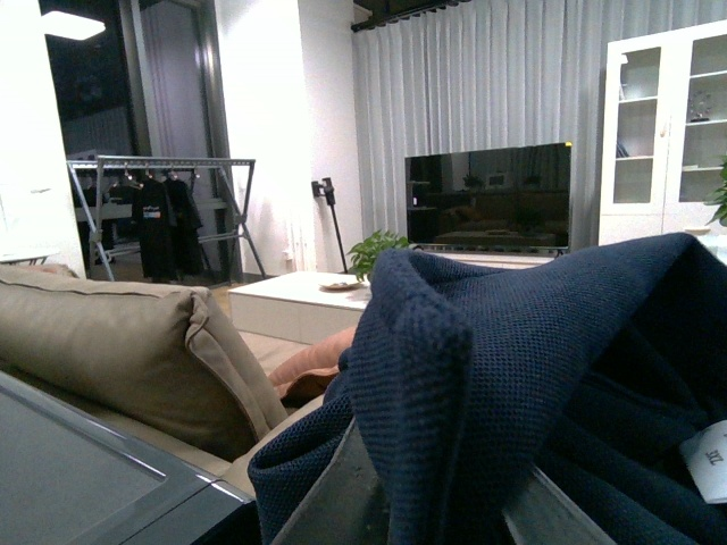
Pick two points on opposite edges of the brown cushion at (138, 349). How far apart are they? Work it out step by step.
True size: about 18.0 cm
Endpoints: (113, 408), (167, 285)
Size in the image = sqrt((167 - 113)^2 + (408 - 285)^2) = 134 px
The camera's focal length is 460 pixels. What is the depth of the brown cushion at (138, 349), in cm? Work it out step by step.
Depth = focal length * true size / size in the image = 460 * 18.0 / 134 = 61.8 cm
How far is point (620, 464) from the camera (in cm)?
10.8
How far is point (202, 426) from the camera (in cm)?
58.5
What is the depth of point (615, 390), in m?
0.123
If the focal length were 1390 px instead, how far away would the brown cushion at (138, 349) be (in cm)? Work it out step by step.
Depth = focal length * true size / size in the image = 1390 * 18.0 / 134 = 186.7 cm
